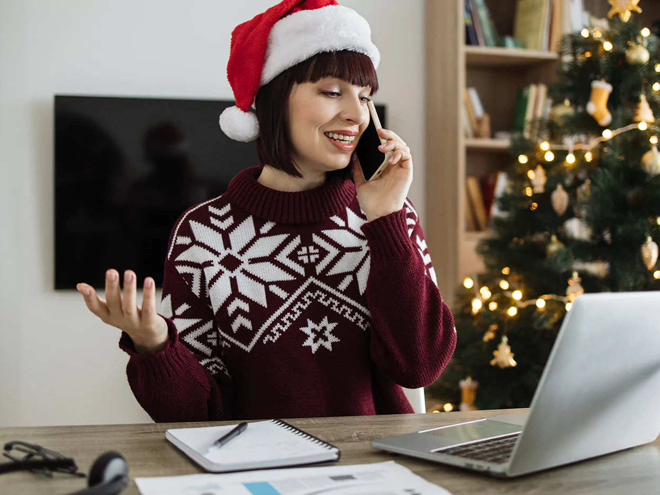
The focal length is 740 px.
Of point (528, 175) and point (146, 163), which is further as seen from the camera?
point (146, 163)

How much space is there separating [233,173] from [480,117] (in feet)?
3.42

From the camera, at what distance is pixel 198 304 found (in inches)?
51.1

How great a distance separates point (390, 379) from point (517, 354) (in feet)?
3.82

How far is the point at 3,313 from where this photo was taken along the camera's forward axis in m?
2.89

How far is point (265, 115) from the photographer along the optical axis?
1304 millimetres

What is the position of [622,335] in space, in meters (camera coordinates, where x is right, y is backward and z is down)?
(0.28, -0.70, 0.08)

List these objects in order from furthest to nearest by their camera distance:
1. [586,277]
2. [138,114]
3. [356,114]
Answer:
[138,114], [586,277], [356,114]

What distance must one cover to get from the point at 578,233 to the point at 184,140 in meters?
1.55

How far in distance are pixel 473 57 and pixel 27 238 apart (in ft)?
6.32

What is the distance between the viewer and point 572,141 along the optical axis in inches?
117

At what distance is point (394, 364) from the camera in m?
1.23

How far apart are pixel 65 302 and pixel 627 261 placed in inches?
81.7

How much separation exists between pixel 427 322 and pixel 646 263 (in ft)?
3.71

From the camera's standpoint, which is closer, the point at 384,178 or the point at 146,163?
the point at 384,178

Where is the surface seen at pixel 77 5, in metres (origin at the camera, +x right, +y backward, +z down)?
(-0.99, -2.92, -0.95)

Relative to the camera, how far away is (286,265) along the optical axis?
4.22 feet

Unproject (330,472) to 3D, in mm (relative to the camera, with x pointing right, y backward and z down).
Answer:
(1, -734, 224)

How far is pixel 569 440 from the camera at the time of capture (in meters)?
0.74

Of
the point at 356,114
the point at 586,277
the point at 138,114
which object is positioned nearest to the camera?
the point at 356,114

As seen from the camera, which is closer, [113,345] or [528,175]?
[528,175]

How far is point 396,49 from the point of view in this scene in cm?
317

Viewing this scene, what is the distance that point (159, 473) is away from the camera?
0.74m
